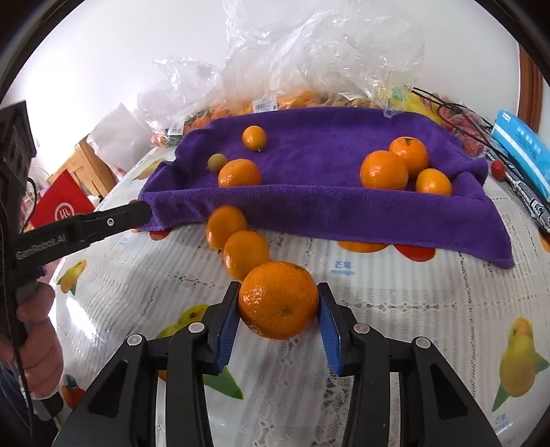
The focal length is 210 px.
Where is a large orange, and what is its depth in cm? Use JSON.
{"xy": [239, 173], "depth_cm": 18.5}
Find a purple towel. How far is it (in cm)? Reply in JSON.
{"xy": [310, 193], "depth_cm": 14.2}
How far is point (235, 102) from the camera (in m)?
0.350
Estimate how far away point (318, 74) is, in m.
0.277
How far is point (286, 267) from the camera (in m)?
0.108
